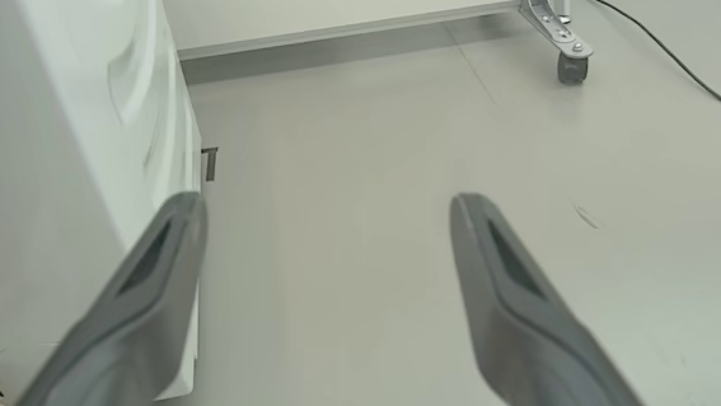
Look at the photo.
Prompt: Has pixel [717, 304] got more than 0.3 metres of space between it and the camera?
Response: yes

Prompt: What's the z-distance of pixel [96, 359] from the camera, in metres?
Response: 0.073 metres

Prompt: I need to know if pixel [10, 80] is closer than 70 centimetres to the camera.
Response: yes

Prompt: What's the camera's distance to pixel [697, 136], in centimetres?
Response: 82.9 centimetres

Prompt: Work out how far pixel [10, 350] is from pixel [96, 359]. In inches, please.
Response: 18.2 inches

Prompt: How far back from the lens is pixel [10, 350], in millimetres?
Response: 459 millimetres

